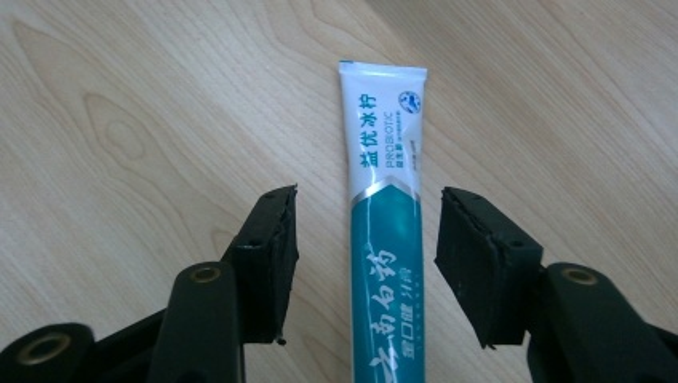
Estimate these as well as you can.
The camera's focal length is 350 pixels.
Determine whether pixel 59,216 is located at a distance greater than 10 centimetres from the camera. yes
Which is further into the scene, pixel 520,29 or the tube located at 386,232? pixel 520,29
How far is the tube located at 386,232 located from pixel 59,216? 15.8 centimetres
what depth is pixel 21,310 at 16.1 centimetres
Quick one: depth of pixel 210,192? 17.3 centimetres
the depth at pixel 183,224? 17.0 centimetres
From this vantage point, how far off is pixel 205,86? 18.2 centimetres
